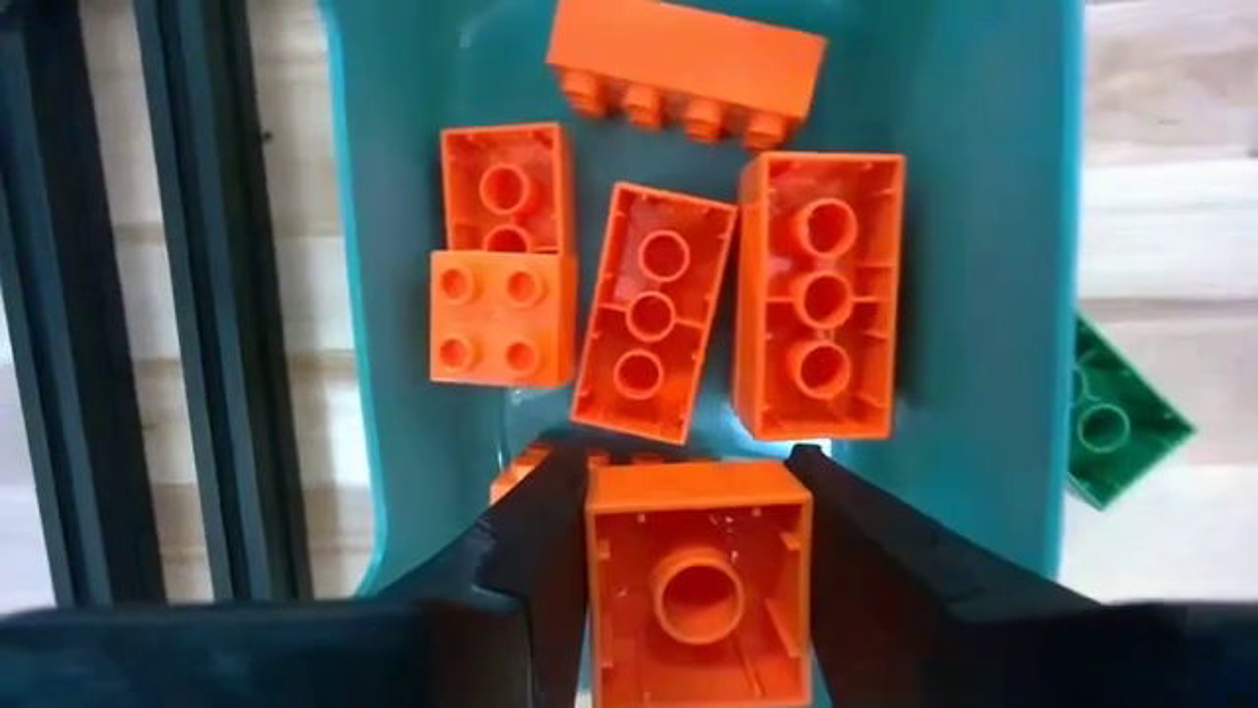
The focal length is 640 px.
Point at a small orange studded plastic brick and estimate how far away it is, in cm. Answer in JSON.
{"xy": [671, 229], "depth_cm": 16.5}
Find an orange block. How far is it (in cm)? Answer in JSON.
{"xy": [696, 524], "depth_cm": 8.8}
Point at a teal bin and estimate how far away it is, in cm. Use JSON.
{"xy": [950, 75], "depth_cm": 13.6}
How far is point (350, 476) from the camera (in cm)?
20.9
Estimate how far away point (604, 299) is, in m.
0.17
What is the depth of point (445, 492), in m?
0.18
